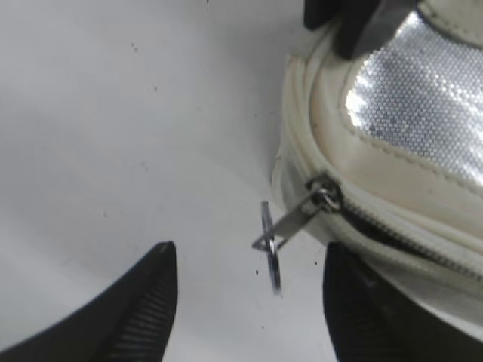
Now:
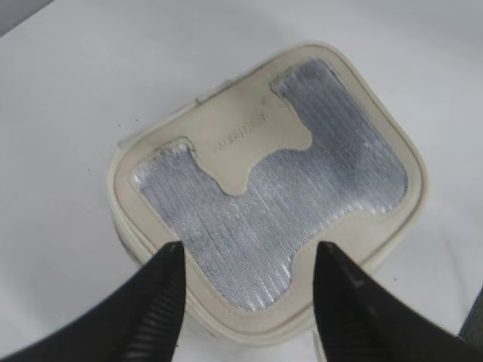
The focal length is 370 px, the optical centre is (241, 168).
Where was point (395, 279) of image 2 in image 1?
out of view
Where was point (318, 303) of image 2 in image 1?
on the gripper
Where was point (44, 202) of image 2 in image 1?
[80, 103]
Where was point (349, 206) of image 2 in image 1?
out of view
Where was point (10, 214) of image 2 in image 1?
[40, 126]
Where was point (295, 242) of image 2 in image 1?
out of view
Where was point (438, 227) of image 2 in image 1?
out of view
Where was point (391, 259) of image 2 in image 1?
out of view
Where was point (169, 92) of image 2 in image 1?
out of view
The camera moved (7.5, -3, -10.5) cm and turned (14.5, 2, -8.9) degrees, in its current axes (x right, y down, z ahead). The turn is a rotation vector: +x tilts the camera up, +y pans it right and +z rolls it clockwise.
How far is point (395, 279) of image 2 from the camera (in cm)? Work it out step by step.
Same point in image 1: out of view, so can't triangulate
Estimated depth: about 34.3 cm
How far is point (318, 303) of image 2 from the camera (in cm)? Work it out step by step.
Same point in image 1: it moves with the camera, so can't triangulate
Estimated depth: about 11.4 cm
